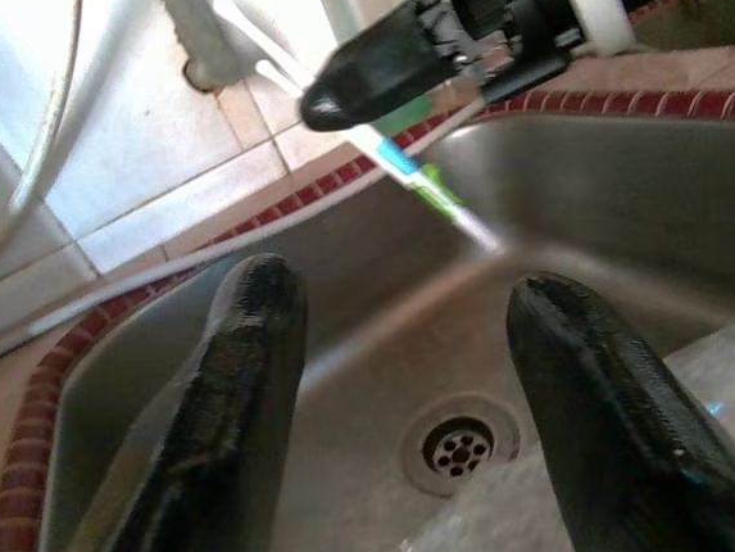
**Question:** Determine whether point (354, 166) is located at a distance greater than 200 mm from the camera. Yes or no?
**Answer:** yes

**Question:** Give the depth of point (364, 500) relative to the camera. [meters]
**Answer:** 0.363 m

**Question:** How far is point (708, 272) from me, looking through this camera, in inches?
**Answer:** 13.8 in

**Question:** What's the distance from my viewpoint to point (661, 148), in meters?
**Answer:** 0.333 m

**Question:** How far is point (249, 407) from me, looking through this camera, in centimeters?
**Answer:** 6.1 cm

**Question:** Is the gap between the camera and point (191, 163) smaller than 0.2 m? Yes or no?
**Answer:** no

